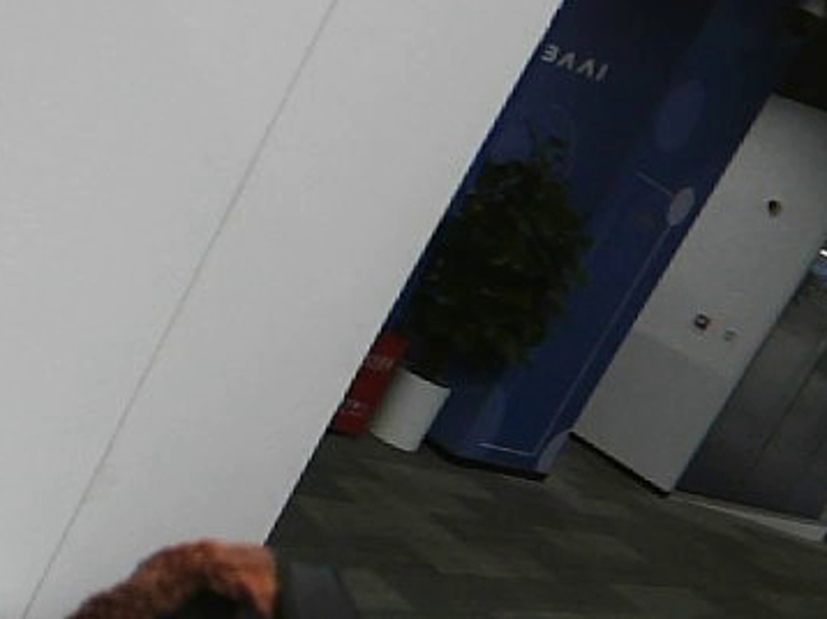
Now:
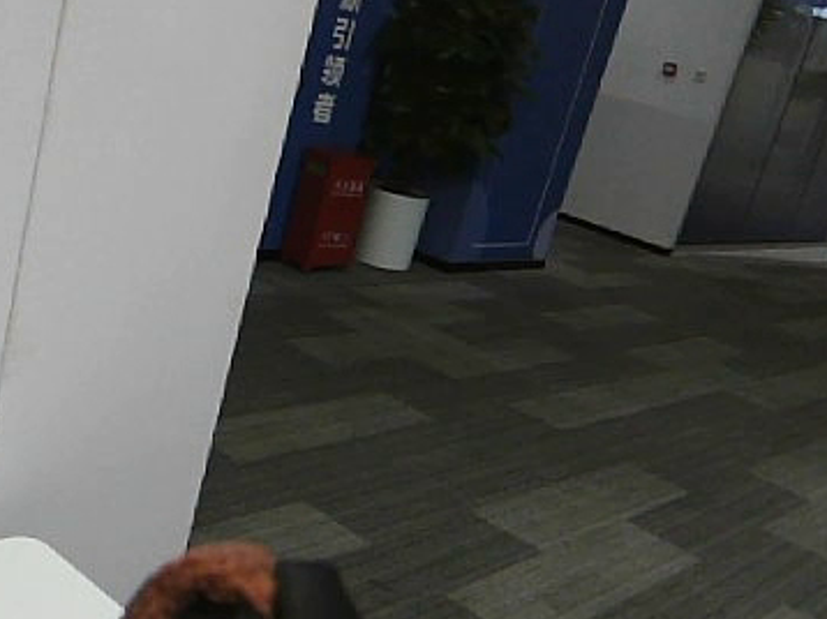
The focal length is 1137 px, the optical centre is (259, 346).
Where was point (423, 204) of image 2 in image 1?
[444, 393]
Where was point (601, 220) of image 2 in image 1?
[608, 449]
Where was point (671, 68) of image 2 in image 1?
[703, 320]
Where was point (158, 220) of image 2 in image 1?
[250, 391]
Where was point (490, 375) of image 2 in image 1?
[475, 575]
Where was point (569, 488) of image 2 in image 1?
out of view
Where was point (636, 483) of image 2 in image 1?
out of view
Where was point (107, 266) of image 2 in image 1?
[197, 422]
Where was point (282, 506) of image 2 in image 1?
out of view
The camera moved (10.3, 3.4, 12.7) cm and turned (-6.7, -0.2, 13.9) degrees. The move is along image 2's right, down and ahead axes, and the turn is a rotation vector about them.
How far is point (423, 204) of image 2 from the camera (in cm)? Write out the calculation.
Same point in image 1: (444, 393)
Lens distortion: small
With the camera's turn undone = (444, 393) rotated by (6.7, 0.2, -13.9) degrees = (439, 215)
Parallax in x = 439 − 423 = 16 px
Pixels from centre = 439 − 259 = 180 px
Depth = (focal length × move right − pixels from centre × move ahead) / parallax = (1137 × 10.3 − 180 × 12.7) / 16 = (11711.1 − 2286) / 16 = 9425.1 / 16 = 589.1 cm
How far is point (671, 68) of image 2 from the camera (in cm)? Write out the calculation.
Same point in image 1: (703, 320)
Lens distortion: small
With the camera's turn undone = (703, 320) rotated by (6.7, 0.2, -13.9) degrees = (678, 78)
Parallax in y = 78 − 68 = 10 px
Pixels from centre = 78 − 346 = -268 px
Depth = (focal length × move down − pixels from centre × move ahead) / parallax = (1137 × 3.4 − (-268) × 12.7) / 10 = (3865.8 − (-3403.6)) / 10 = 7269.4 / 10 = 726.9 cm
